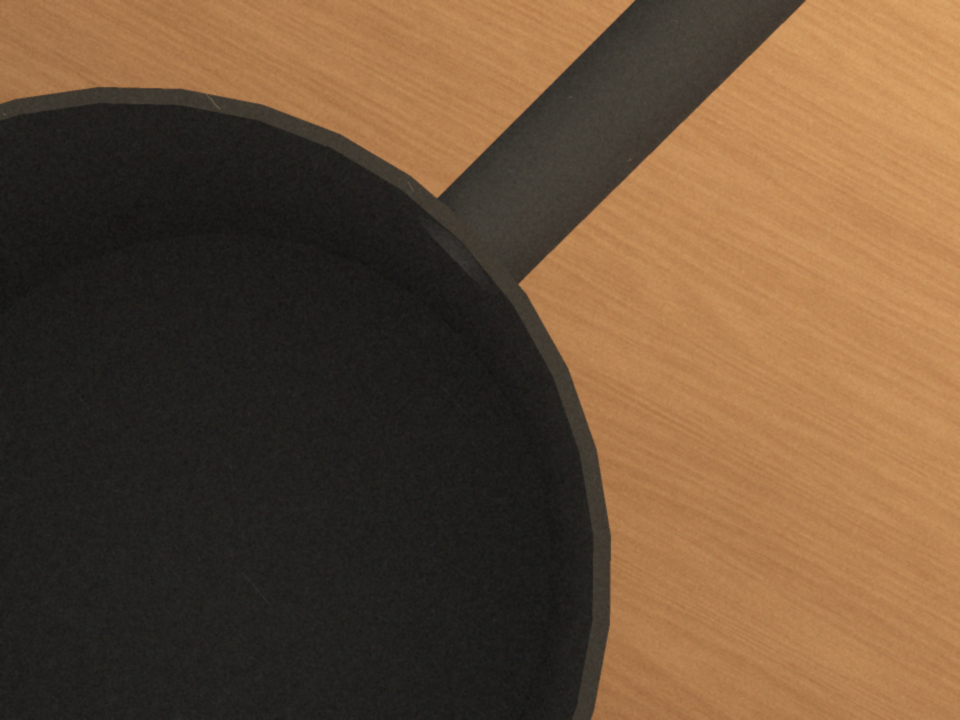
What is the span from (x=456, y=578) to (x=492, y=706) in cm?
3.0

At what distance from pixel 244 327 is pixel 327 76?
67 millimetres

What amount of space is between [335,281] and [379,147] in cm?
3.6

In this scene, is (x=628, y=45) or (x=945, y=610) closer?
(x=628, y=45)

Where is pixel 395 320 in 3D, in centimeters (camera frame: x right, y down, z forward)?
(-2.0, -0.9, 33.7)

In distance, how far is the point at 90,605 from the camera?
32.7 centimetres

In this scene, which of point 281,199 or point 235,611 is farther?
point 235,611

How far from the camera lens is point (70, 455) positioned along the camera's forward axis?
13.06 inches

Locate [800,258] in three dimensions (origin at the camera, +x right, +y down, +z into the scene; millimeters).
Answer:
(78, -25, 343)

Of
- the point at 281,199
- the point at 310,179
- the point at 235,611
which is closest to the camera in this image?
the point at 310,179

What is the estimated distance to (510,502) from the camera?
0.331 meters

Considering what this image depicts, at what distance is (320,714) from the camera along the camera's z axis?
324 millimetres

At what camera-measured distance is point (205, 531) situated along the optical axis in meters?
0.329

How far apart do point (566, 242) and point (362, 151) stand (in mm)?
104

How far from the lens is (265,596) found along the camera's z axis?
1.074ft

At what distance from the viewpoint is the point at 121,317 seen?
1.104ft

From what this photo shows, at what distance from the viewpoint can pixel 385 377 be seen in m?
0.335

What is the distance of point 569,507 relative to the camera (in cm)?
27.2

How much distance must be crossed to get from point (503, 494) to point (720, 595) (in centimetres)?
5.7

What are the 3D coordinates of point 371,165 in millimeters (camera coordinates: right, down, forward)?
(-19, -34, 248)

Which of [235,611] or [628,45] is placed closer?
[628,45]

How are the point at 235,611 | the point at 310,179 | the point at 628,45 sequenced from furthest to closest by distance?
the point at 235,611, the point at 310,179, the point at 628,45

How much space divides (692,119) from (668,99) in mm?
105
